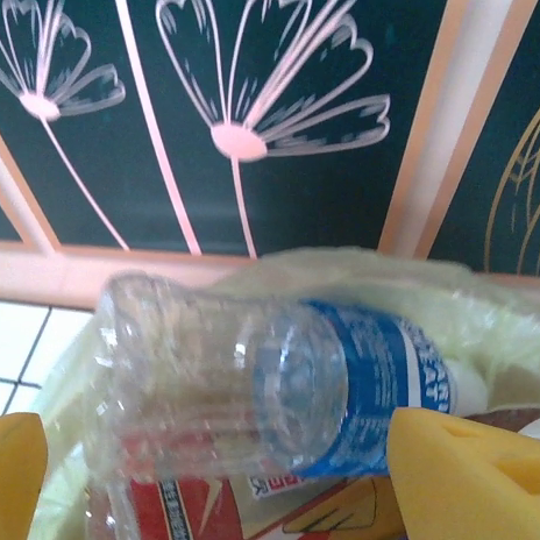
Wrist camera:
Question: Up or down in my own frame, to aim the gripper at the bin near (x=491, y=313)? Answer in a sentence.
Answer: In the gripper's frame, the vertical direction toward the bin near (x=491, y=313) is down.

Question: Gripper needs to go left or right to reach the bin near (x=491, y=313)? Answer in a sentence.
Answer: Compared with the jaws, the bin near (x=491, y=313) is off to the right.

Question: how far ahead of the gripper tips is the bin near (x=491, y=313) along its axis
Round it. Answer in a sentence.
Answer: In the pointing direction, the distance still to close between the jaws and the bin near (x=491, y=313) is 8 centimetres.

